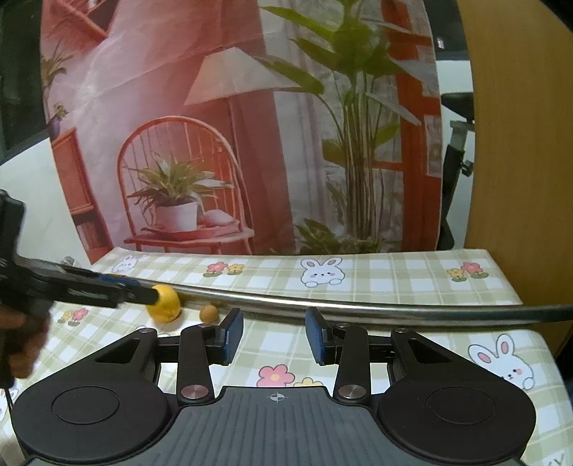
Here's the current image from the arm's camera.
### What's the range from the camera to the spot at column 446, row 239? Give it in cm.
84.8

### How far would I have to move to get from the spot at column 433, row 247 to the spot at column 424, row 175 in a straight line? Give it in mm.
194

